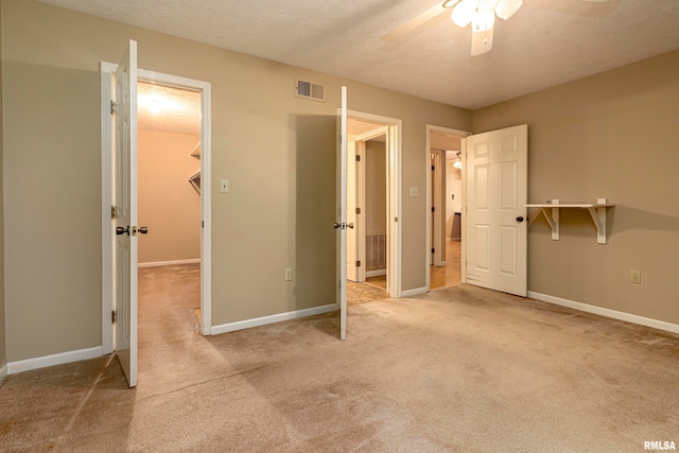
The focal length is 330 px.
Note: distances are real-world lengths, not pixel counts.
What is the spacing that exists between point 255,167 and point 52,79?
4.72ft

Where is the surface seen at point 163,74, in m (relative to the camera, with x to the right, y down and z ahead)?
(-1.34, -1.16, 2.51)

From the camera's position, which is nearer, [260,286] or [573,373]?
[573,373]

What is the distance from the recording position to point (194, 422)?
159cm

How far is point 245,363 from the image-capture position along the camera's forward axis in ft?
7.29

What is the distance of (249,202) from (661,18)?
3329mm

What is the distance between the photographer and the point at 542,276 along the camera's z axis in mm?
3764

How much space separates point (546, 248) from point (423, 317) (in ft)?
5.75

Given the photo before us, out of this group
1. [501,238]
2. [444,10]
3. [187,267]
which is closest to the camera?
[444,10]

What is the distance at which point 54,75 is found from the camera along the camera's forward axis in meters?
2.17

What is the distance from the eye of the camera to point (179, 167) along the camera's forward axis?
6.19m

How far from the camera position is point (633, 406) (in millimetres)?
1722

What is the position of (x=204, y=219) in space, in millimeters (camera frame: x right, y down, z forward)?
(-1108, -61, 2688)

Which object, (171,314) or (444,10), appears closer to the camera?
(444,10)

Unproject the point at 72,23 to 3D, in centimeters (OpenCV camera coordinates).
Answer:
(-180, -137, 221)

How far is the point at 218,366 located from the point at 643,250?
3713mm

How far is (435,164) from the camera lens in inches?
246

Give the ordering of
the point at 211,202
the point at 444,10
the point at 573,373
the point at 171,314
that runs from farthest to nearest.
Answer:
1. the point at 171,314
2. the point at 211,202
3. the point at 573,373
4. the point at 444,10

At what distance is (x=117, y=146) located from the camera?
7.51ft

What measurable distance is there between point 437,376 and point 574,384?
786 millimetres

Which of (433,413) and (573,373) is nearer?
(433,413)

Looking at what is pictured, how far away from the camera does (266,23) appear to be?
237cm

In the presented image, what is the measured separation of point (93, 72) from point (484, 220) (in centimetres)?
424
